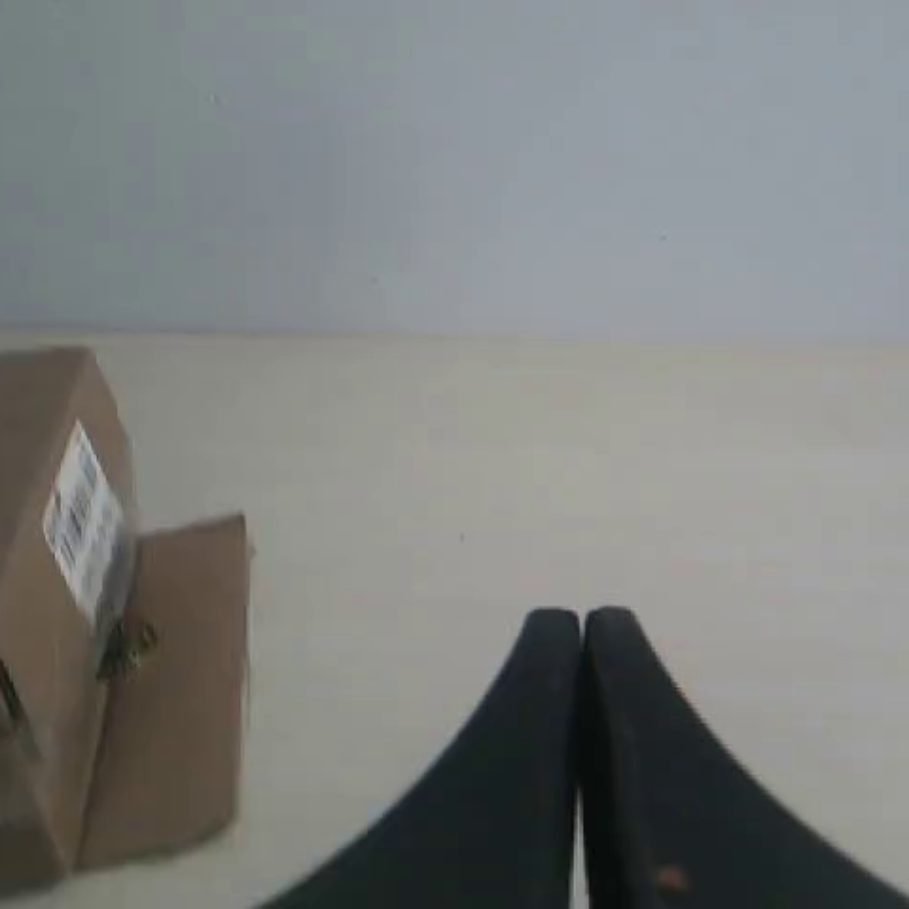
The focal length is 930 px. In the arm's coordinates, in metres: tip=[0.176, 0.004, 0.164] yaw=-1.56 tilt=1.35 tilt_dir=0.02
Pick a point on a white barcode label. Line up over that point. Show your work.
White barcode label: at (82, 516)
Where the gripper would land: below the image
Gap right in the image ≈ -0.182 m
Gap up in the image ≈ 0.193 m
Image right, in the arm's axes = (cos(yaw), sin(yaw)) = (cos(-1.56), sin(-1.56)) = (0.011, -1.000)
Image up, in the arm's axes = (-sin(yaw), cos(yaw)) = (1.000, 0.011)
Move = gap right × image right + gap up × image up = -0.182 × (0.011, -1.000) + 0.193 × (1.000, 0.011) = (0.191, 0.184) m
Goal = tip + move = (0.176, 0.004) + (0.191, 0.184) = (0.367, 0.188) m
Length of the move = √(0.191² + 0.184²) = 0.265 m
Lined up before moving (within 0.02 m)? 0.265 ≥ 0.02, so no
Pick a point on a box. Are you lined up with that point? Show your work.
Box: at (52, 569)
Where the gripper would land: below the image
Gap right in the image ≈ -0.172 m
Gap up in the image ≈ 0.154 m
Image right, in the arm's axes = (cos(yaw), sin(yaw)) = (cos(-1.56), sin(-1.56)) = (0.011, -1.000)
Image up, in the arm's axes = (-sin(yaw), cos(yaw)) = (1.000, 0.011)
Move = gap right × image right + gap up × image up = -0.172 × (0.011, -1.000) + 0.154 × (1.000, 0.011) = (0.152, 0.174) m
Goal = tip + move = (0.176, 0.004) + (0.152, 0.174) = (0.328, 0.178) m
Length of the move = √(0.152² + 0.174²) = 0.231 m
Lined up (within 0.02 m)? 0.231 ≥ 0.02, so no
